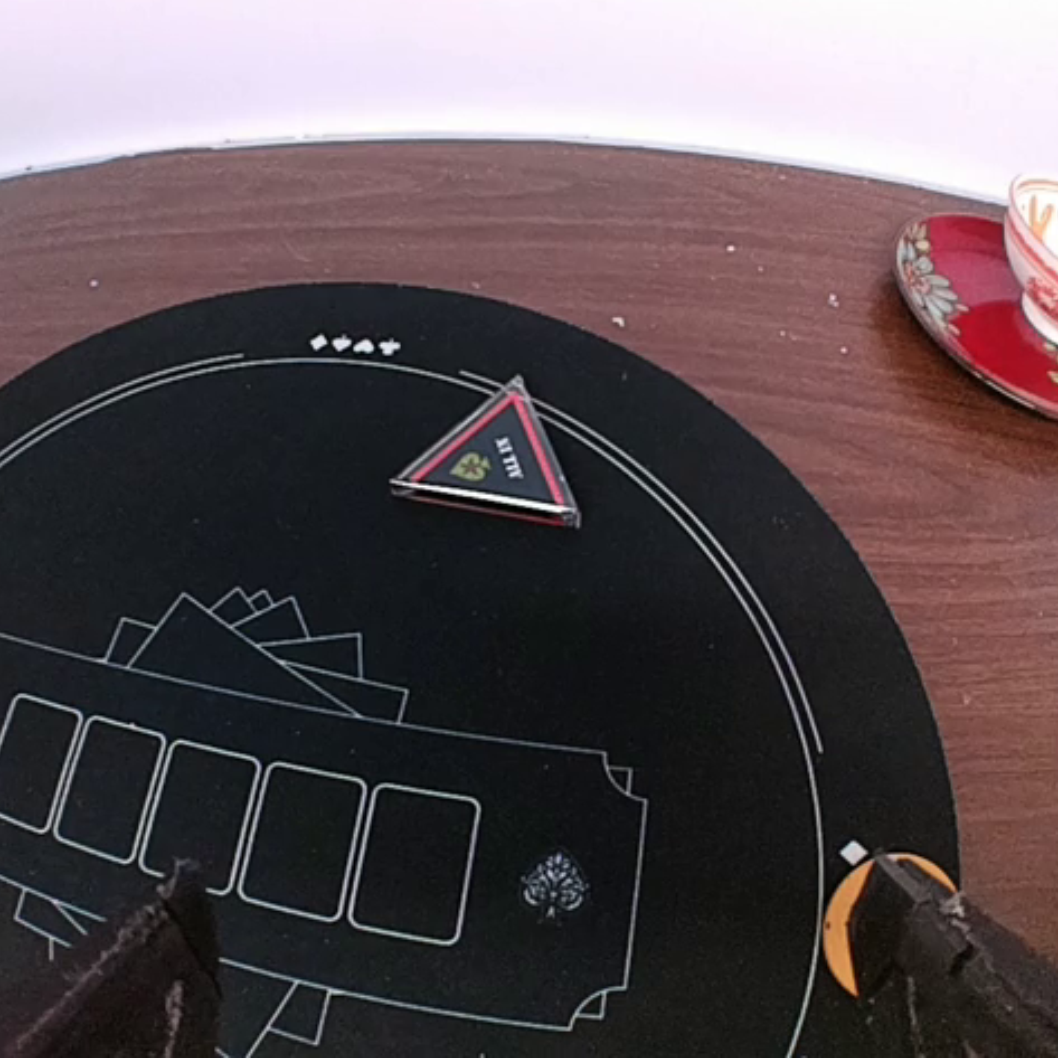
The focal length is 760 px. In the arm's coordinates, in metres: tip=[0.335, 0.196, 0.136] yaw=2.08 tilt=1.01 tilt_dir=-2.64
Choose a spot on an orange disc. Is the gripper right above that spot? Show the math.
Orange disc: pixel (839, 911)
Spot straight below the gripper: (542, 946)
Gap right in the picture ~ 0.091 m
Gap up in the picture ~ 0.003 m
Picture right, in the arm's axes = (cos(yaw), sin(yaw)) = (cos(2.08), sin(2.08)) = (-0.487, 0.873)
Picture up, in the arm's axes = (-sin(yaw), cos(yaw)) = (-0.873, -0.487)
Move = gap right * picture right + gap up * picture up = 0.091 * (-0.487, 0.873) + 0.003 * (-0.873, -0.487) = (-0.047, 0.078) m
Goal = tip + move = (0.335, 0.196) + (-0.047, 0.078) = (0.288, 0.274) m
Length of the move = sqrt((-0.047)**2 + 0.078**2) = 0.091 m
Lined up (within 0.02 m)? 0.091 >= 0.02, so no
